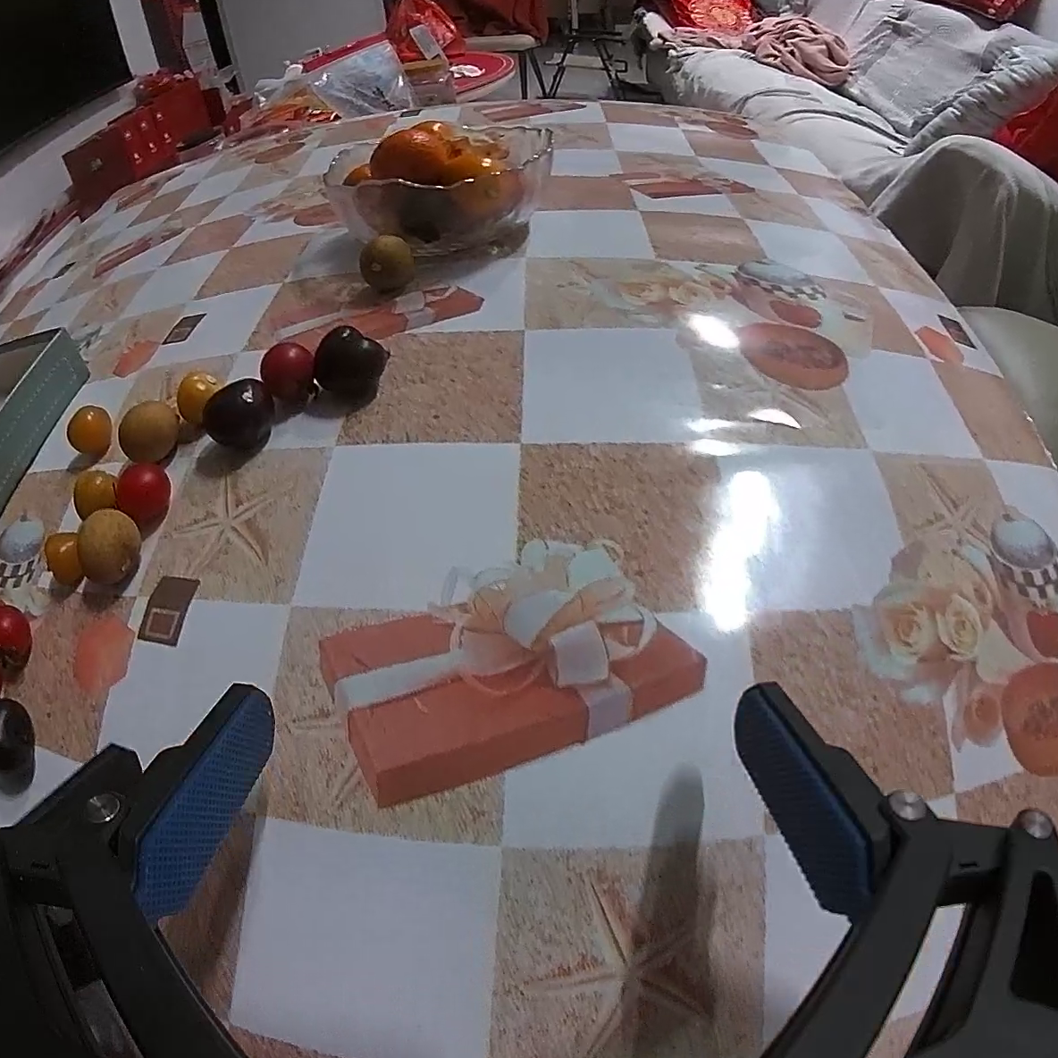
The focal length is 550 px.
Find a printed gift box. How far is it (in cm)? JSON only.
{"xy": [548, 659], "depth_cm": 14.2}
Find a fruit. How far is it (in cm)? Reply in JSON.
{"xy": [111, 546], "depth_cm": 15.3}
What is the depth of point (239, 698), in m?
0.10
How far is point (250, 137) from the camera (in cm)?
72.3
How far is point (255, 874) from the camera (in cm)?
11.3
